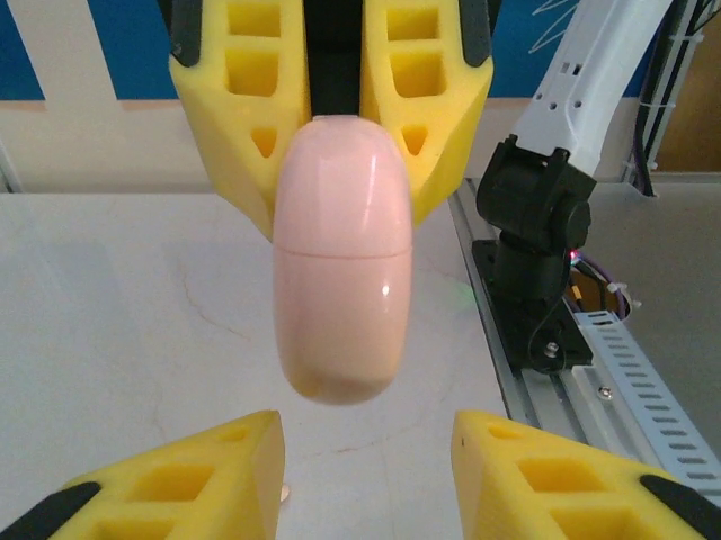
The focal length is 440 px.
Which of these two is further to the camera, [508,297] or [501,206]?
[508,297]

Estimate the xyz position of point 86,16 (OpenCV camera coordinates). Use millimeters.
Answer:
(-382, -348, 608)

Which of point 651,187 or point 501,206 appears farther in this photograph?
point 651,187

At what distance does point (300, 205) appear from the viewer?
71 mm

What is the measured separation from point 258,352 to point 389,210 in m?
0.34

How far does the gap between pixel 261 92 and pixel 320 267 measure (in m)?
0.05

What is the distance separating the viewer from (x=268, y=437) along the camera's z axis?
0.08 m

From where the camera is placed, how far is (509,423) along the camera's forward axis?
79mm

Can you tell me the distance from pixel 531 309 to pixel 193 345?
12.22 inches

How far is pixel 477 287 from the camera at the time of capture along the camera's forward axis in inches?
18.27

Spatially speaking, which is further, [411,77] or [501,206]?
[501,206]

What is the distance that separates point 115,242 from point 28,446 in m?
0.30

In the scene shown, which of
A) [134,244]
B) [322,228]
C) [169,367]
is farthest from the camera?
[134,244]

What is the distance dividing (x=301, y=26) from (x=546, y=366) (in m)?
0.34

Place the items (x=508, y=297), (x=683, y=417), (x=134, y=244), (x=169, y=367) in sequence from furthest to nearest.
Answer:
(x=134, y=244)
(x=508, y=297)
(x=169, y=367)
(x=683, y=417)

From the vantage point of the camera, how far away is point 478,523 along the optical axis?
73 mm

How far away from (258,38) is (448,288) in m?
0.40

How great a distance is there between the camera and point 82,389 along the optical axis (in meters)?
0.36

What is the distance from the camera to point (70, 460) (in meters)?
0.30

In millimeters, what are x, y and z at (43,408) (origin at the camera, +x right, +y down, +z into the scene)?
(-248, 110, 342)

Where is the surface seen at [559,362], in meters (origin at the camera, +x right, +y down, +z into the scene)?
(0.163, 0.079, 0.363)

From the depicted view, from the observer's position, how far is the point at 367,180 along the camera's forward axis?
71mm

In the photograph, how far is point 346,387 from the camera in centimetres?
7.5
